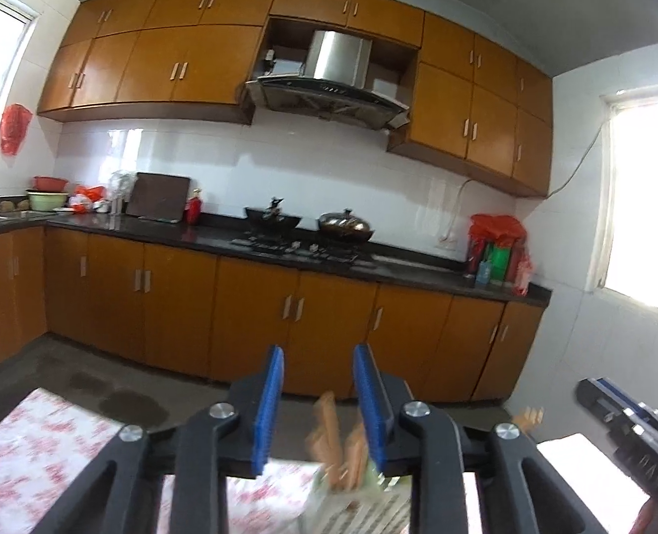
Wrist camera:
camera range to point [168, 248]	127.4 centimetres.
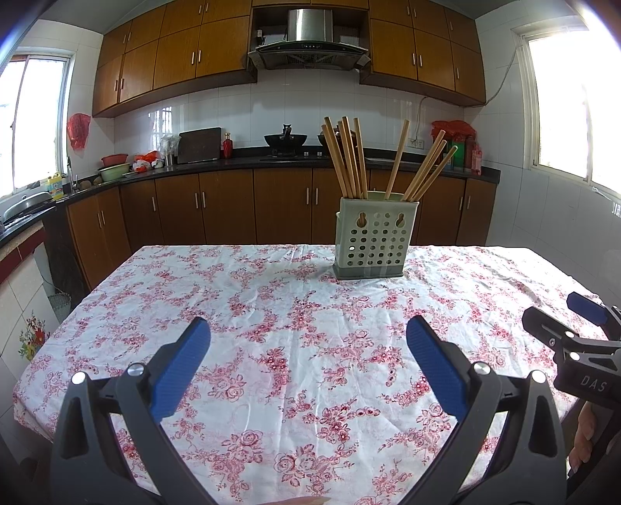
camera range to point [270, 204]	152.0 centimetres.
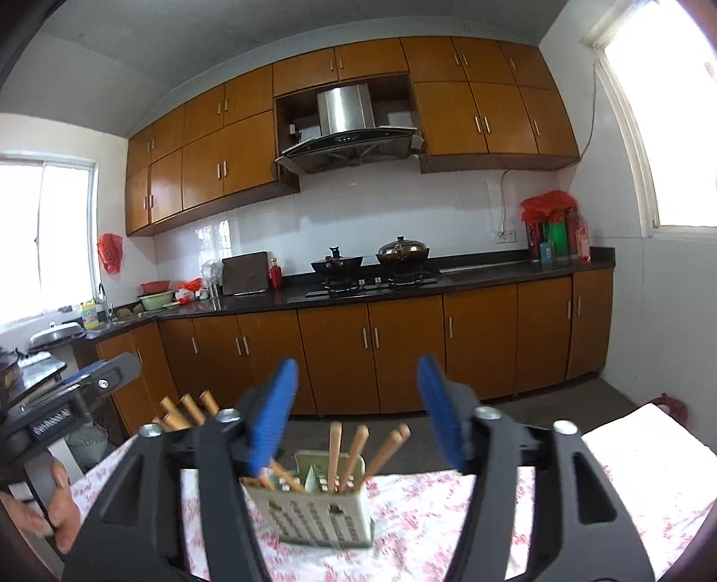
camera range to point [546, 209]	147.6 centimetres.
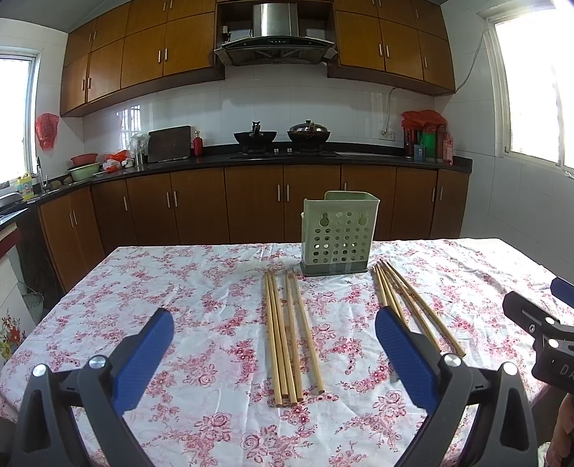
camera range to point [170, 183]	147.9 centimetres.
